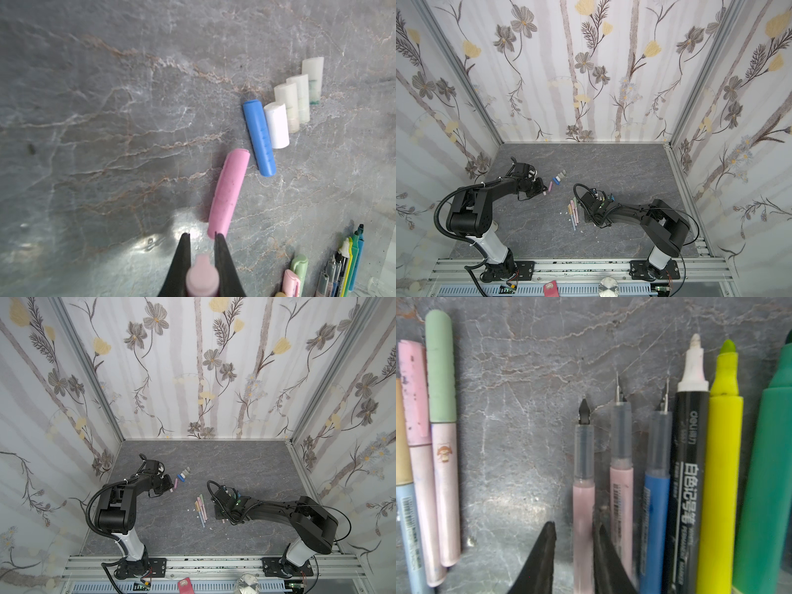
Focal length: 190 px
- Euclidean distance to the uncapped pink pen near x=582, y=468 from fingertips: 3 cm.
